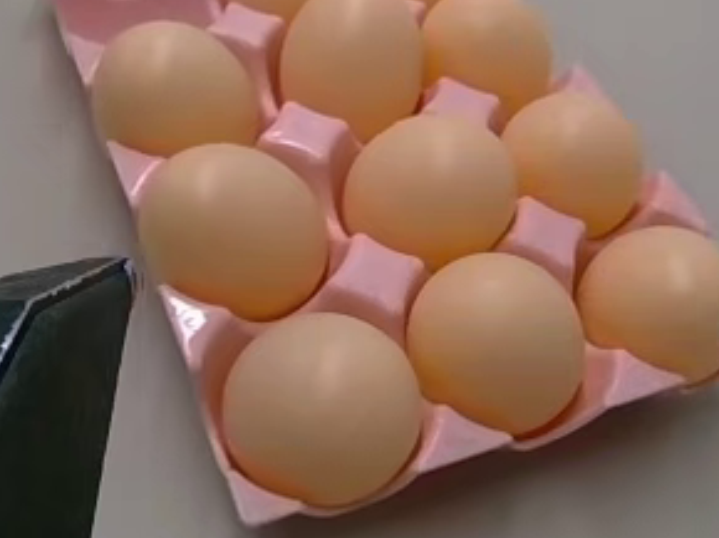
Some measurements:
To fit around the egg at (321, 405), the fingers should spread 41 mm.
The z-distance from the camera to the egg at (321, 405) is 188 mm.
